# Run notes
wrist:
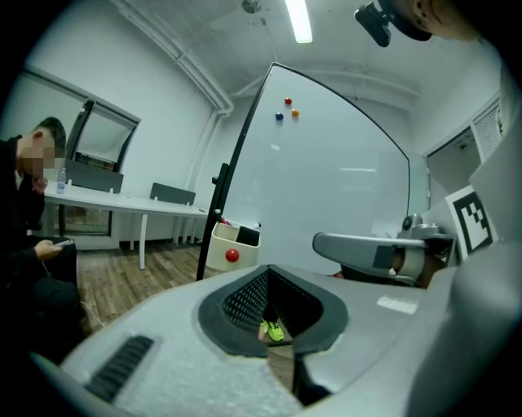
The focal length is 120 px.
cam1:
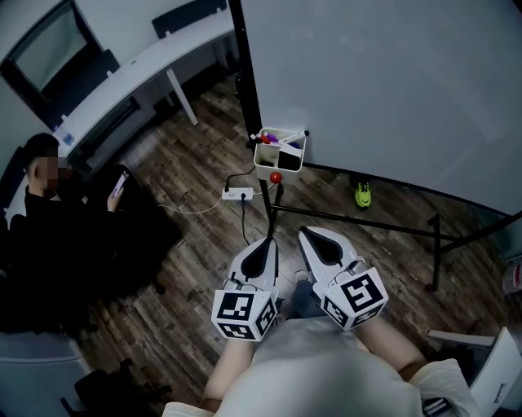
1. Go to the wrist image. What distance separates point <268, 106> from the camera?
about 0.38 metres
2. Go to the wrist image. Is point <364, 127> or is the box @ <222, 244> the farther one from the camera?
point <364, 127>
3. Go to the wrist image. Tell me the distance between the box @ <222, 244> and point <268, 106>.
about 0.48 metres
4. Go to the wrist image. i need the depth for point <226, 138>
about 2.20 metres
